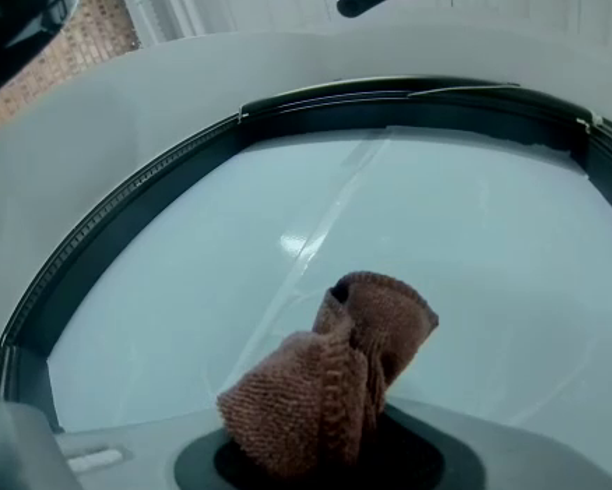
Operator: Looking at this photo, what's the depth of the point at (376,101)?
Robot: I'd say 417 millimetres.
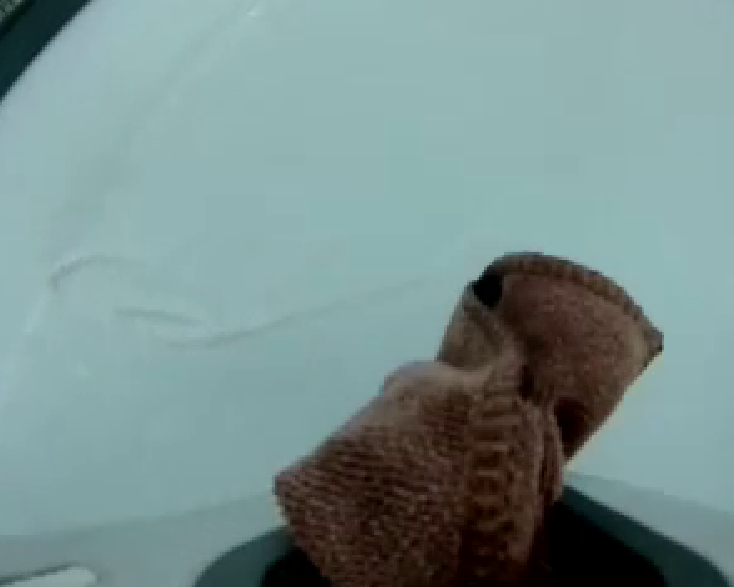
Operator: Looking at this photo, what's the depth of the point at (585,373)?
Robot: I'd say 72 millimetres.
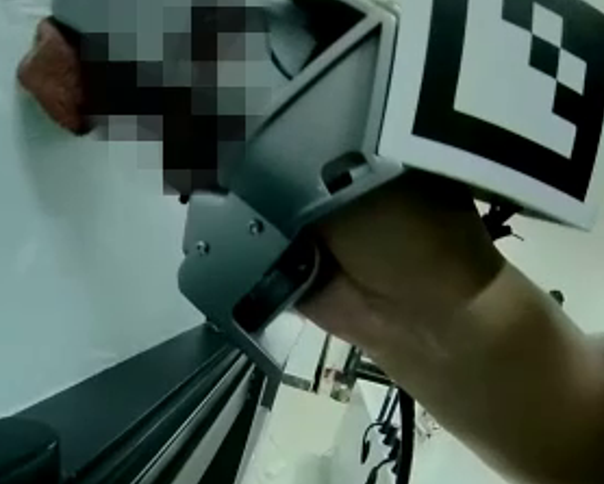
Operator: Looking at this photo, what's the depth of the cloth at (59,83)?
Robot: I'd say 119 millimetres.
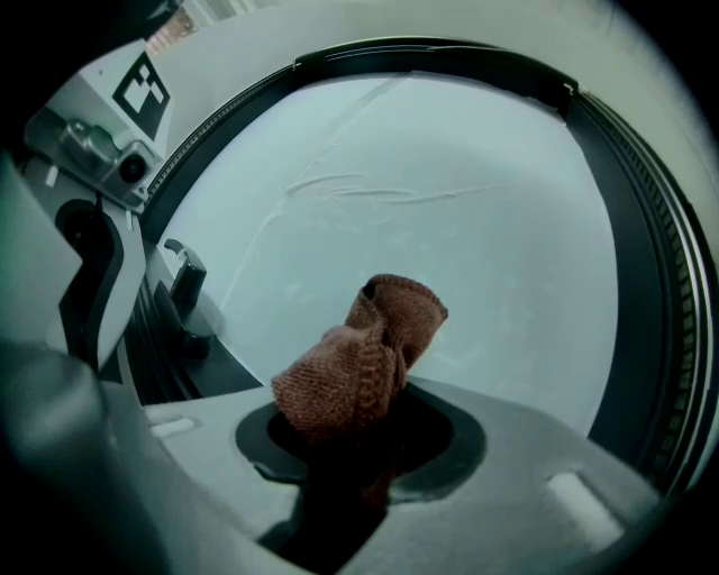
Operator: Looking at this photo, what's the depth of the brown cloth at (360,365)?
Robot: I'd say 65 millimetres.
